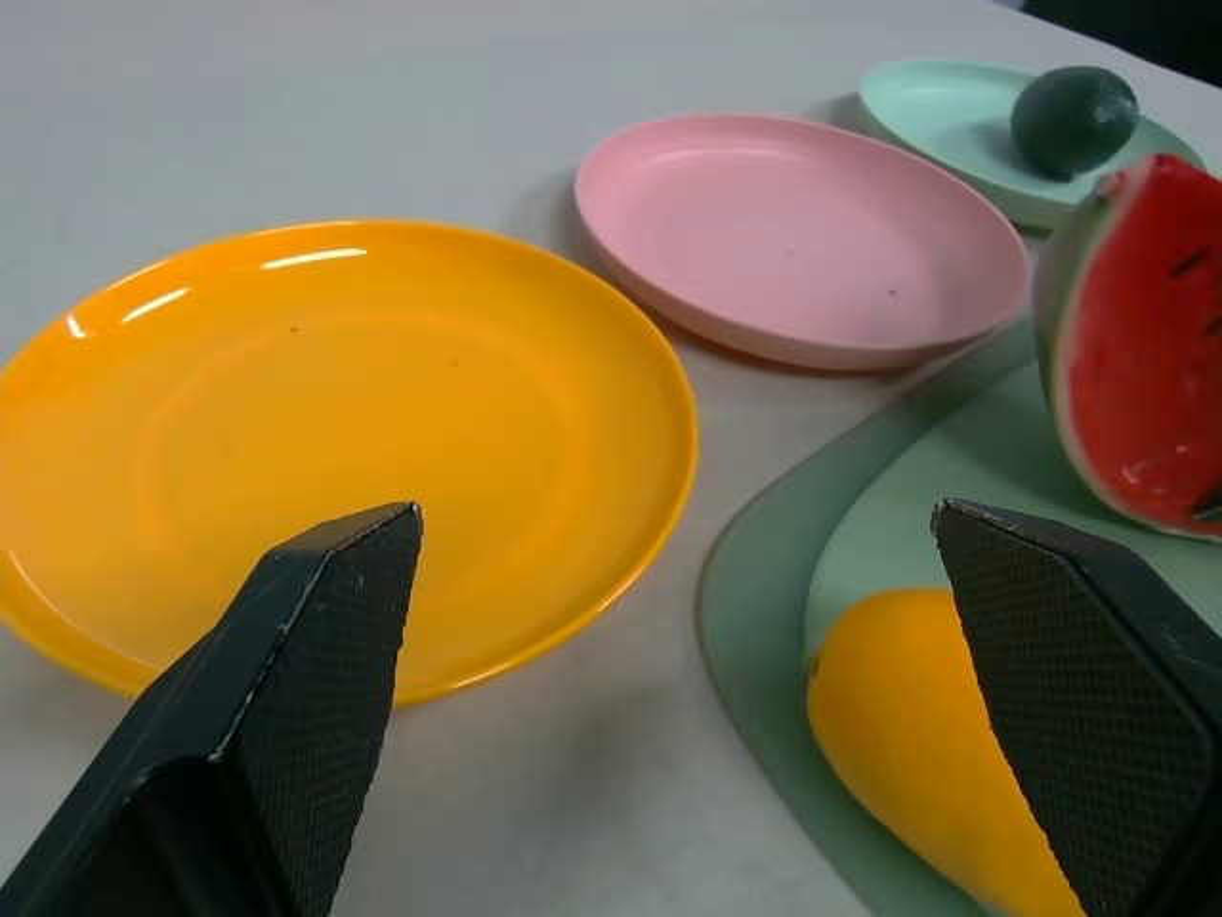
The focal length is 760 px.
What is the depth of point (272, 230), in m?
0.271
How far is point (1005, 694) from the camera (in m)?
0.086
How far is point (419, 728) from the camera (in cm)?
17.6
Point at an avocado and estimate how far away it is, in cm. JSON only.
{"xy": [1075, 115], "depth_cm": 40.8}
